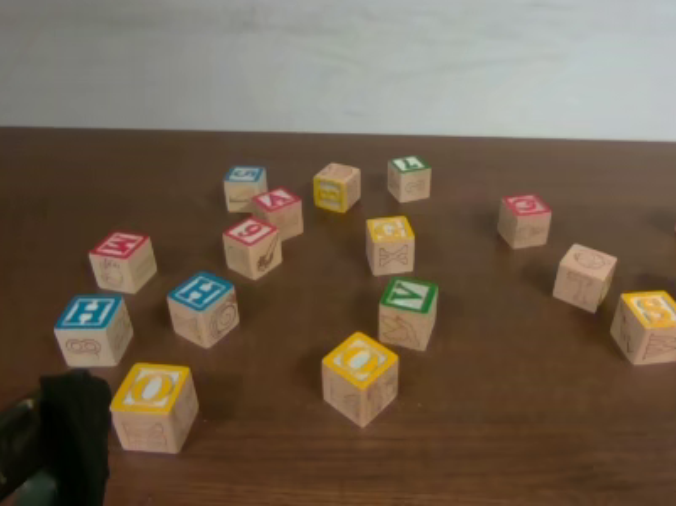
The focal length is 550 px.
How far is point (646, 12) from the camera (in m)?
0.560
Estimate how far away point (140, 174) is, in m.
0.547
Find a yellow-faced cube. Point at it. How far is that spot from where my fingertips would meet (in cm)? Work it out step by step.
Where the fingertips would meet: at (372, 397), depth ≈ 9.5 cm
Yellow-faced cube: at (653, 322), depth ≈ 32.1 cm
Ahead = object depth - fingertip depth = 32.1 - 9.5 = 22.6 cm
Right of the fingertips ≈ 16.3 cm
Down from the fingertips ≈ 3.7 cm
Total distance = √(ahead² + right² + down²) = √(22.6² + 16.3² + 3.7²) = 28.1 cm
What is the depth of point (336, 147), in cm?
60.5
